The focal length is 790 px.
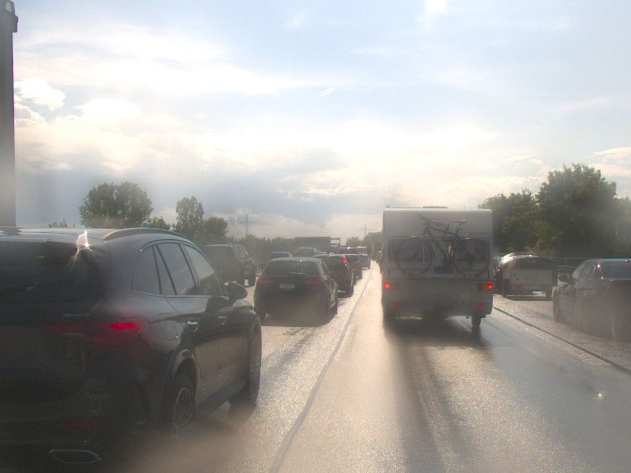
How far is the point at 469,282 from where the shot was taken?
589 inches

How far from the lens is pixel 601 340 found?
13.8 m

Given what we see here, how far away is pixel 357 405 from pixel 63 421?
14.1 ft

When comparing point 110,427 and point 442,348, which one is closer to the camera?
point 110,427

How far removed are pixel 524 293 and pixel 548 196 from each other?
40.5 m

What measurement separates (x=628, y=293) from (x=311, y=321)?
6.83m

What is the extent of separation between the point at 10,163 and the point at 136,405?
62.9 ft

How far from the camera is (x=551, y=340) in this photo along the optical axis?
46.3 ft

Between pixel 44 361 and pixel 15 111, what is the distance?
1961 centimetres

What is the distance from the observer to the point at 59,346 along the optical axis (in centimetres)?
411

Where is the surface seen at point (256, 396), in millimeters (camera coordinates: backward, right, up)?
(-7698, -573, -1487)

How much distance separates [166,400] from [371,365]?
20.9ft

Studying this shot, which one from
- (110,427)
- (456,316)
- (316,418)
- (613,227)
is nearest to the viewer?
(110,427)

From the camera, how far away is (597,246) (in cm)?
6596

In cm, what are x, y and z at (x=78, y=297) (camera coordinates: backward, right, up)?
(-441, -131, -32)

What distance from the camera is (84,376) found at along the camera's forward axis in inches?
161

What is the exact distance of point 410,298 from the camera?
15.1 m

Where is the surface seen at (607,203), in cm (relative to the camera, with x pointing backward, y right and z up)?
(-6589, 2472, 269)

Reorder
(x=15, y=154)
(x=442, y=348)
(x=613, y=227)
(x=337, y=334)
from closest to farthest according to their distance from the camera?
(x=442, y=348), (x=337, y=334), (x=15, y=154), (x=613, y=227)

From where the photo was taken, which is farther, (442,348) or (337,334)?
(337,334)

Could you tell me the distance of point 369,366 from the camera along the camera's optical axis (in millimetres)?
10725

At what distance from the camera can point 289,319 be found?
18252 millimetres
